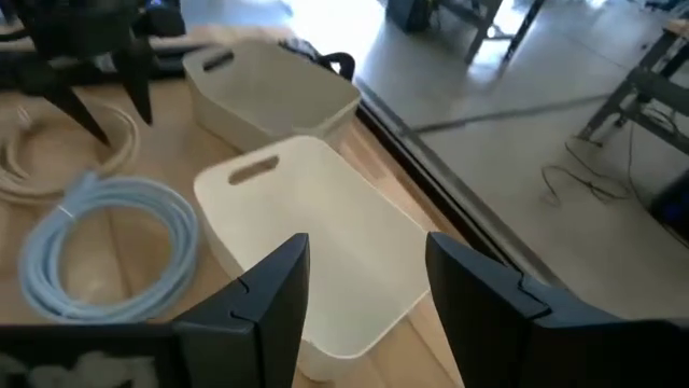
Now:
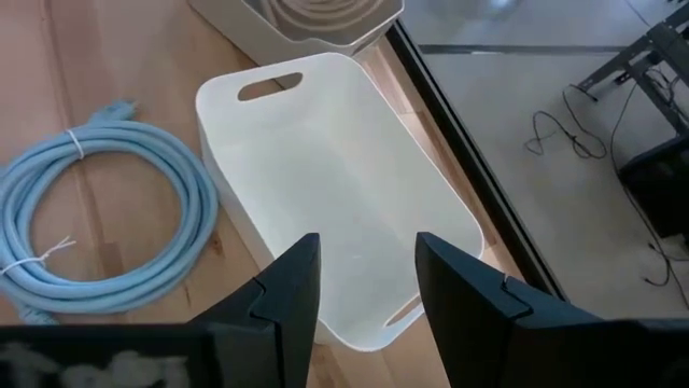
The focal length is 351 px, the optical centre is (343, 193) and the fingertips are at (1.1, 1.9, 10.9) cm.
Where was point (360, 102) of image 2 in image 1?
[331, 173]
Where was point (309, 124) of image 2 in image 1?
[293, 197]
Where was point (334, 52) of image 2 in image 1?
[303, 134]
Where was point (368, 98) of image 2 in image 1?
[337, 169]
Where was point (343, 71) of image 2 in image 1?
[313, 149]
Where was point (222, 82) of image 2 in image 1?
[213, 171]
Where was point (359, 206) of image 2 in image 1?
[343, 255]
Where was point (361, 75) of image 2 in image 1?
[328, 151]
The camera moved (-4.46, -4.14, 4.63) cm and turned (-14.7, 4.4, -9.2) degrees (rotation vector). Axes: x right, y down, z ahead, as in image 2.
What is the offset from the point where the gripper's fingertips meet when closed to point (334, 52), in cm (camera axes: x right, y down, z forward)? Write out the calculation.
In image 1: (303, 134)
Lens distortion: small
With the camera's turn undone = (303, 134) rotated by (14.7, -4.4, 9.2) degrees = (289, 25)
Disparity in x = 289 - 334 = -45 px
Pixels from centre = 289 - 343 = -54 px
Depth = (focal length · move right - pixels from centre · move ahead) / disparity = (351 · (-4.46) - (-54) · 4.63) / (-45) = (-1565.46 - (-250.02)) / (-45) = -1315.44 / (-45) = 29.2 cm
Right of the camera = (x - centre x) · depth / focal length = (334 - 343) · 29.2 / 351 = -0.7 cm
Down from the camera = (y - centre y) · depth / focal length = (52 - 193) · 29.2 / 351 = -11.7 cm
Offset = (right, down, depth) - fingertips = (-0.7, -11.7, 29.2) - (1.1, 1.9, 10.9) = (-1.8, -13.6, 18.3) cm
Would the fingertips close on that exact spot? no
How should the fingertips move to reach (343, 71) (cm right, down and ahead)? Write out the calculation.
In image 1: (313, 149)
Lens distortion: small
With the camera's turn undone = (313, 149) rotated by (14.7, -4.4, 9.2) degrees = (298, 45)
Disparity in x = 298 - 343 = -45 px
Pixels from centre = 298 - 343 = -45 px
Depth = (focal length · move right - pixels from centre · move ahead) / disparity = (351 · (-4.46) - (-45) · 4.63) / (-45) = (-1565.46 - (-208.35)) / (-45) = -1357.11 / (-45) = 30.2 cm
Right of the camera = (x - centre x) · depth / focal length = (343 - 343) · 30.2 / 351 = 0.0 cm
Down from the camera = (y - centre y) · depth / focal length = (71 - 193) · 30.2 / 351 = -10.5 cm
Offset = (right, down, depth) - fingertips = (0.0, -10.5, 30.2) - (1.1, 1.9, 10.9) = (-1.1, -12.4, 19.3) cm
Would the fingertips close on that exact spot? no
